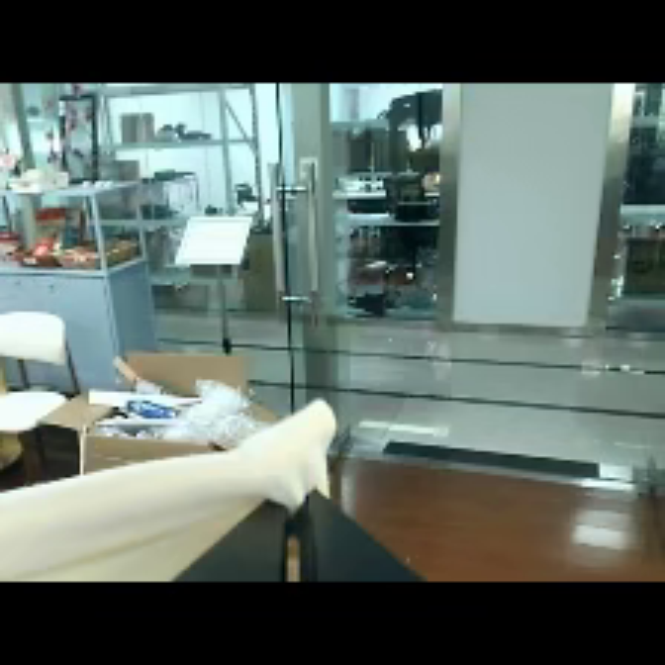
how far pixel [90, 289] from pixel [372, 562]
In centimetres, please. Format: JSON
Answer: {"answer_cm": 195.9}
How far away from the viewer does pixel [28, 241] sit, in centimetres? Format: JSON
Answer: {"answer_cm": 208.6}
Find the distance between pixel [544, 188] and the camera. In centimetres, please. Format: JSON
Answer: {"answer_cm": 203.9}
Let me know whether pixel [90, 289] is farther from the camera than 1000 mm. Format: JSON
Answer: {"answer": true}
